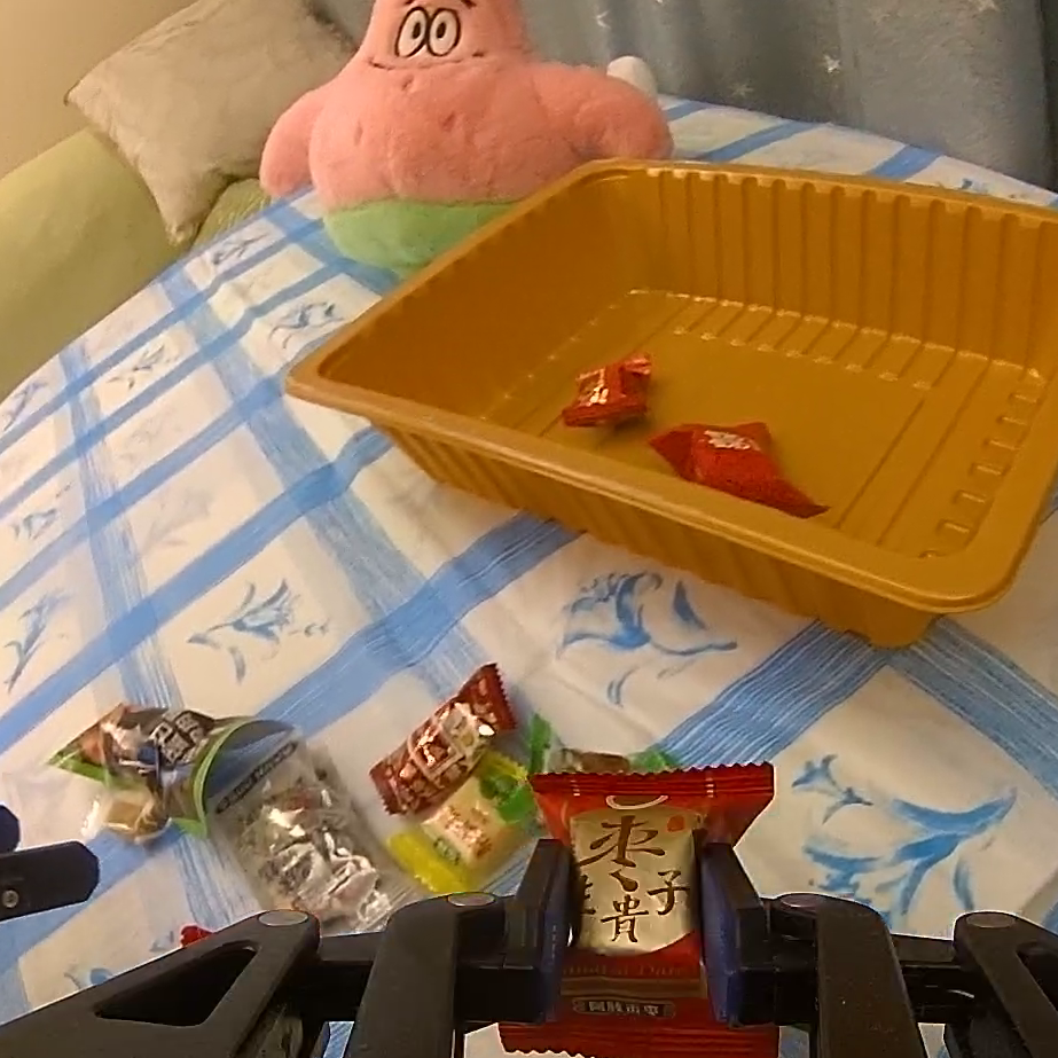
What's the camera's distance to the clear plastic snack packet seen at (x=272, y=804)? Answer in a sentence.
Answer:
From the viewpoint of this photo, the clear plastic snack packet seen at (x=272, y=804) is 24.5 cm away.
